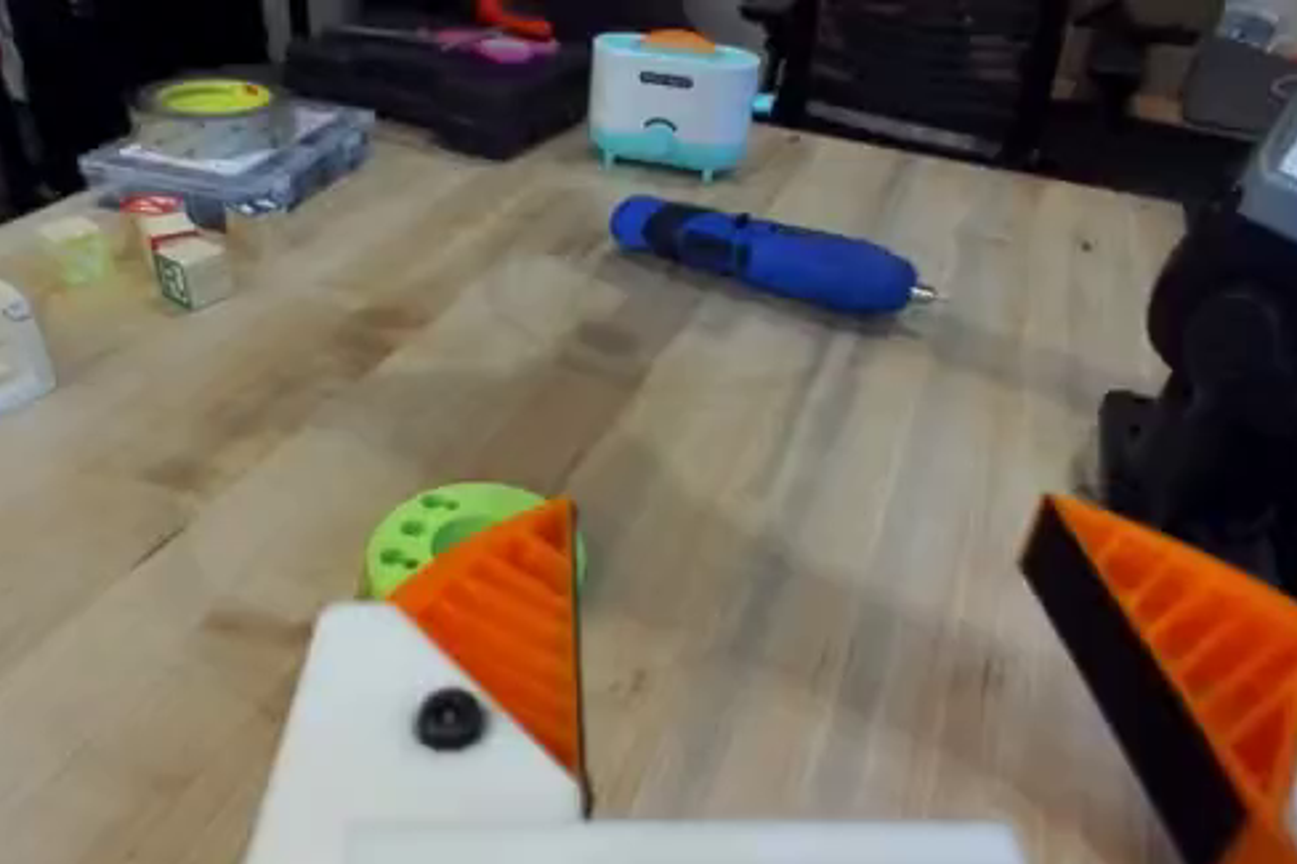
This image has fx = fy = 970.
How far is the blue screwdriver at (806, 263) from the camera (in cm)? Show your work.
Actual span ~ 22.2 cm
Endpoints: (612, 215), (937, 296)
Span in pixels = sqrt((937 - 612)**2 + (296 - 215)**2) = 335 px
Distance from the camera = focal length * actual span / span in pixels = 970 * 22.2 / 335 = 64.3 cm
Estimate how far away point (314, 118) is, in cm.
74.8
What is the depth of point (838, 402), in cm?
53.7
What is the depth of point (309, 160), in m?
0.703
